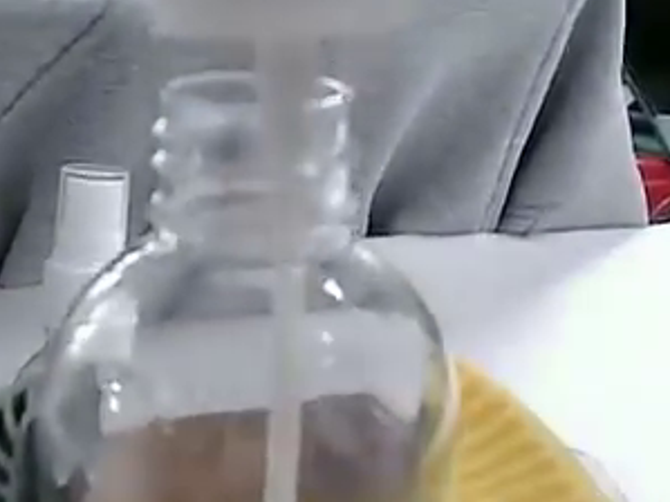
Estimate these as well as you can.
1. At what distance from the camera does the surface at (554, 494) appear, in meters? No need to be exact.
Close to 0.10 m.
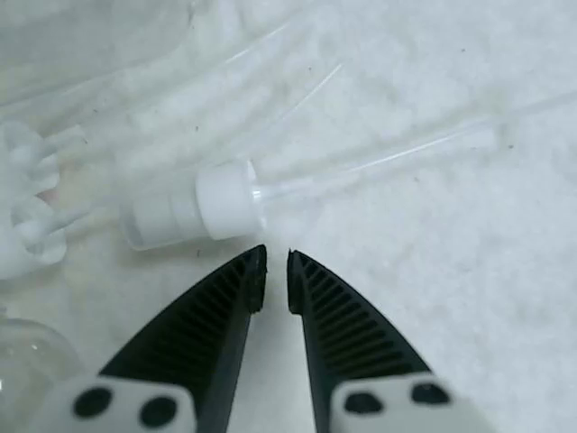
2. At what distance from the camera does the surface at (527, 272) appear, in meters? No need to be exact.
Close to 0.17 m.
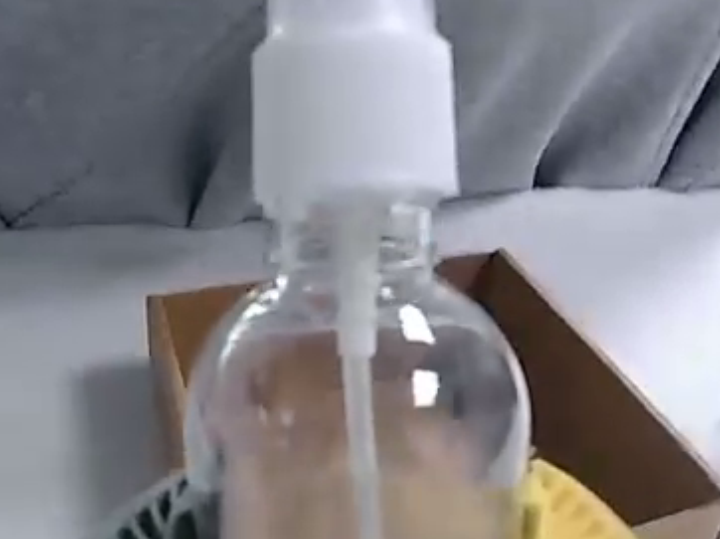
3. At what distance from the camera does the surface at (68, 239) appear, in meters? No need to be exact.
Close to 0.47 m.
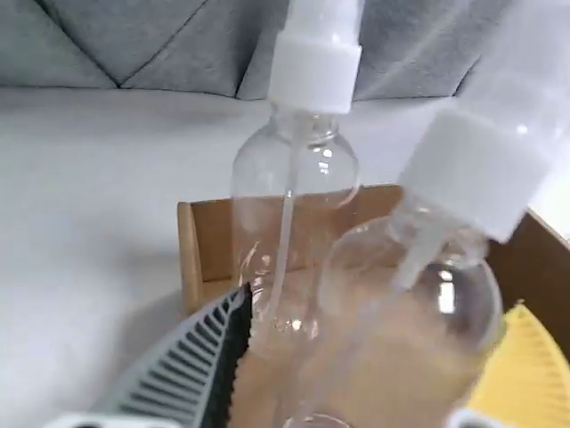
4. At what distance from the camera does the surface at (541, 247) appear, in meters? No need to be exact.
Close to 0.18 m.
